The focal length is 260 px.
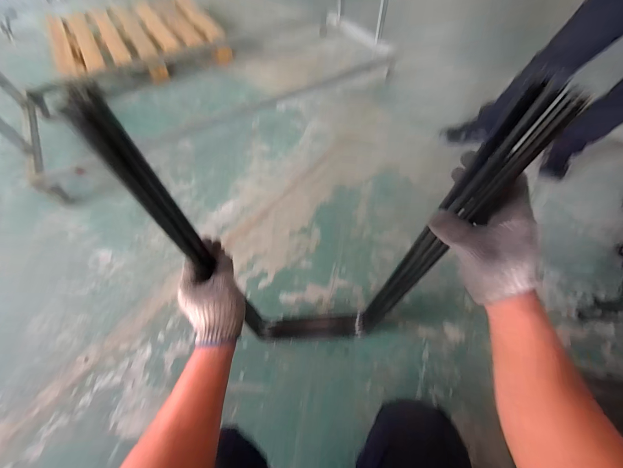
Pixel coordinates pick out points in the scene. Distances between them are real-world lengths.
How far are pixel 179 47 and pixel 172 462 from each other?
210.1cm

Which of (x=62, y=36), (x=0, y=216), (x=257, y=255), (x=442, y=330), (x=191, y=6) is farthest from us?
(x=191, y=6)

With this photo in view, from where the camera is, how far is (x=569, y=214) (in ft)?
3.76

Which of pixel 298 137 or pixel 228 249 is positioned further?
pixel 298 137

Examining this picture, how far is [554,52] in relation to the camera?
3.317 feet

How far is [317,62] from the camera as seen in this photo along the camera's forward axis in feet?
5.75

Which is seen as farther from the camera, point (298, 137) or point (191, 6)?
point (191, 6)

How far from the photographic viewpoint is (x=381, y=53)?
164.3 centimetres

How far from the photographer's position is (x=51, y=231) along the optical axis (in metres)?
1.12

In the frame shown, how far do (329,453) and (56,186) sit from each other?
1483mm

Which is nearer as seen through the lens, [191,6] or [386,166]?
[386,166]

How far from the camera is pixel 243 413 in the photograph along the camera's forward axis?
0.75 m

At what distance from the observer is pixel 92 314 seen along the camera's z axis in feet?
3.02

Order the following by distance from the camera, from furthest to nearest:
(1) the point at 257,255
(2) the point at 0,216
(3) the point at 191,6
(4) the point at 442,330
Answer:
(3) the point at 191,6 > (2) the point at 0,216 > (1) the point at 257,255 > (4) the point at 442,330

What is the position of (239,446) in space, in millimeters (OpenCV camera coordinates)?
(-132, 388, 483)

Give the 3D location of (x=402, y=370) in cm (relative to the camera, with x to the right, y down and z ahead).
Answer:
(28.0, 41.8, 80.9)

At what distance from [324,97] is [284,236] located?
944mm

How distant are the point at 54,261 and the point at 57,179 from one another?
15.09 inches

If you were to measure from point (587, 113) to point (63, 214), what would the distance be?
2.25 metres

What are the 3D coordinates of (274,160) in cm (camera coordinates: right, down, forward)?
(-18.9, -37.6, 135.2)

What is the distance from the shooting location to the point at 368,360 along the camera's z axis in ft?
2.69

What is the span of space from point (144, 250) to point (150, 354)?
0.40m

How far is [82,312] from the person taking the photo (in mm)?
920
